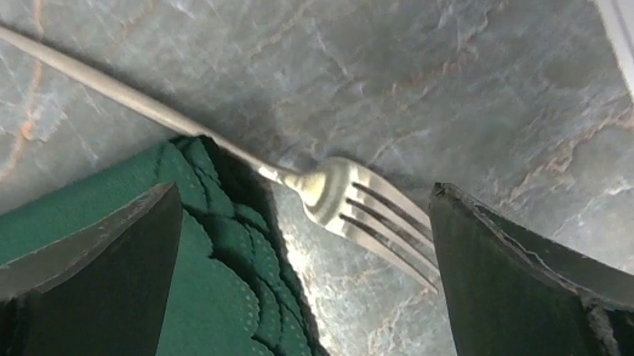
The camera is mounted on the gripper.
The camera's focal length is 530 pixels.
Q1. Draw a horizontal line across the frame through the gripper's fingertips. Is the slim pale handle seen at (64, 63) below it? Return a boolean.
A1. False

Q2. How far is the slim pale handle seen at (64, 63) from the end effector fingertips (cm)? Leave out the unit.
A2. 13.0

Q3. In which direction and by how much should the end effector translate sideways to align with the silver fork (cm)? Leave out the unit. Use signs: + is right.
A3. 1.7

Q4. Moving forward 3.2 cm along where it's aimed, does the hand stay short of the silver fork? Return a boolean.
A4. False

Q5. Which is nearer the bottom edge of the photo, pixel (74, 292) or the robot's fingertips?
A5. Pixel (74, 292)

